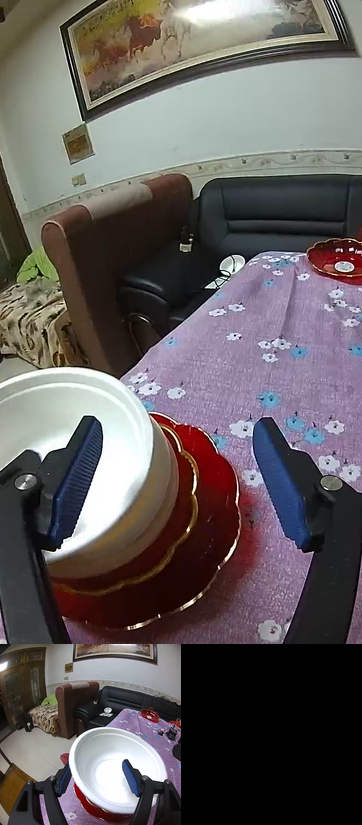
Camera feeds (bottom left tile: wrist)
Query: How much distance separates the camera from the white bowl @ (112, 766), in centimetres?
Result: I'd say 13.0 centimeters.
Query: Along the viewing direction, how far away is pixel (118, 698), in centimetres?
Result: 138.9 centimeters, roughly.
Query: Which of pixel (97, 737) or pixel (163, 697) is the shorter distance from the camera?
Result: Pixel (97, 737) is closest.
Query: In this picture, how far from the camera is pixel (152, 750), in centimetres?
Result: About 12.8 centimeters from the camera.
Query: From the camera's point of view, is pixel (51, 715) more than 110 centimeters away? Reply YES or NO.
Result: YES
